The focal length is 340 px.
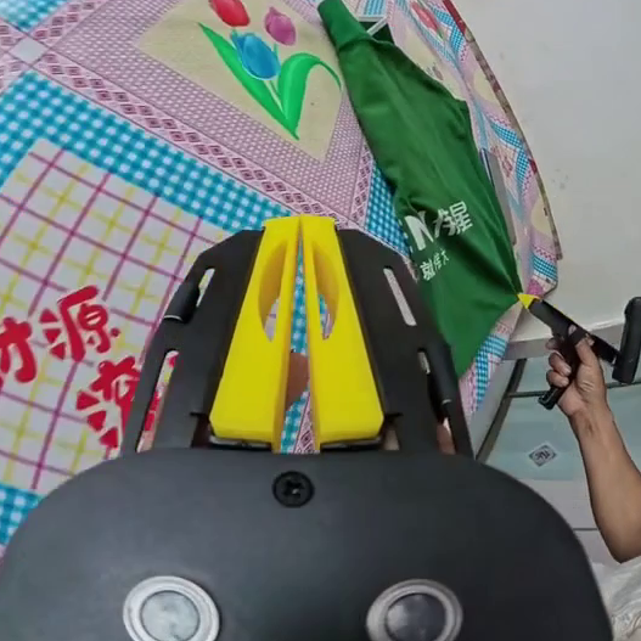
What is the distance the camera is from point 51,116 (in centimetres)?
13.0

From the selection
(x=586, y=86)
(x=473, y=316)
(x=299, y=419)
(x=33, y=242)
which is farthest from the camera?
(x=586, y=86)

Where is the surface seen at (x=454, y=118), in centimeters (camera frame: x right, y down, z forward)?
(21.1, -29.4, 43.7)

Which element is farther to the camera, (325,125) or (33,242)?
(325,125)

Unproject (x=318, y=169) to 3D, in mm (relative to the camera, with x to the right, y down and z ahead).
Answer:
(-1, -127, 271)

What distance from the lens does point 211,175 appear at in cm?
20.2

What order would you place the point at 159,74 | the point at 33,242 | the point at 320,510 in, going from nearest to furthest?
the point at 320,510
the point at 33,242
the point at 159,74

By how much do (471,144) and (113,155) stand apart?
0.507 meters

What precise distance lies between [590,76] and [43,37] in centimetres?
114.2

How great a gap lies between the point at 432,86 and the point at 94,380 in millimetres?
526

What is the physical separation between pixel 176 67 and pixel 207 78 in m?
0.025

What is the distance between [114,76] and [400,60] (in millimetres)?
347

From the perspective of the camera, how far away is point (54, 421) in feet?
0.445

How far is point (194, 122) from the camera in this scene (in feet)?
0.633

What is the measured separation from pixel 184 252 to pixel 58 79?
13.4cm

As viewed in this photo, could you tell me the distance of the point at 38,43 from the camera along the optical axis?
115mm

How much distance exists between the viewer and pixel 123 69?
0.156m

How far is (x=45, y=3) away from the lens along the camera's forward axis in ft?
0.361

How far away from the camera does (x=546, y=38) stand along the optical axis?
60.7 centimetres

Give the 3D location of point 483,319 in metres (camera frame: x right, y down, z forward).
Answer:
(0.228, 0.007, 0.458)

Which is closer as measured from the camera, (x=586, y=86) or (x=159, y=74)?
(x=159, y=74)

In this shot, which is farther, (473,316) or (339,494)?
(473,316)

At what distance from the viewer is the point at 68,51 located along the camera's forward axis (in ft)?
0.426
